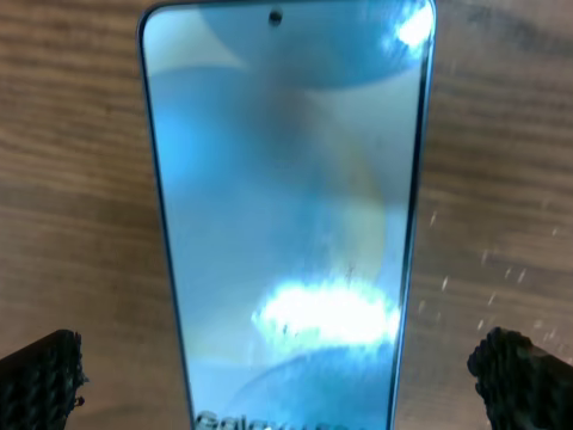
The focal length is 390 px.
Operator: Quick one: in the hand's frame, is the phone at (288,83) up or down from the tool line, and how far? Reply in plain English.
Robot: The gripper's vertical error to the phone at (288,83), expressed in its own frame, is 59 millimetres up.
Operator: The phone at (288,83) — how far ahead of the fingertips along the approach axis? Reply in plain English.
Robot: The fingertips would come level with the phone at (288,83) after a forward move of 37 millimetres.
